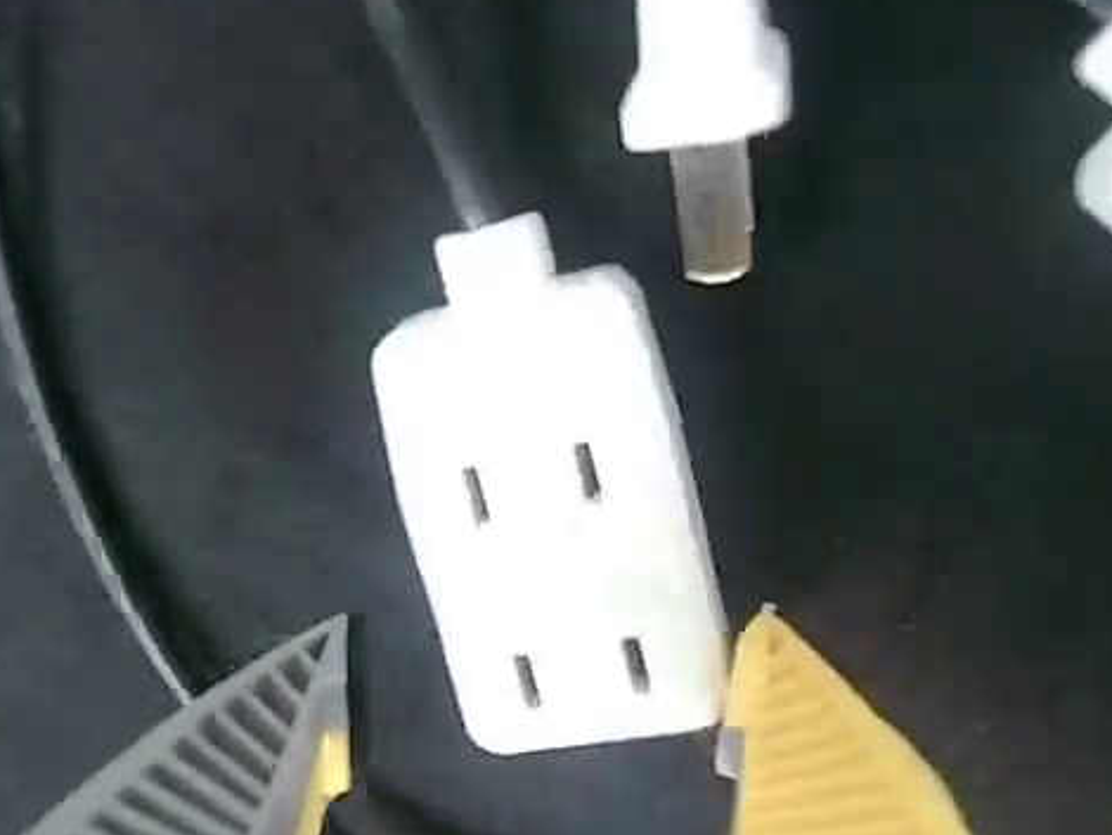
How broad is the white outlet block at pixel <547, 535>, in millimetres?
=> 30
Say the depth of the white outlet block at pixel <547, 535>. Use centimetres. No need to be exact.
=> 11
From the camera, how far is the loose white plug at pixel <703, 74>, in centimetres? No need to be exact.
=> 10
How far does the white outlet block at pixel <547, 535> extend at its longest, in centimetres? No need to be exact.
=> 6
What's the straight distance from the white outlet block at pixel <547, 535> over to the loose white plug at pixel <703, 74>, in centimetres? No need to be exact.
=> 5
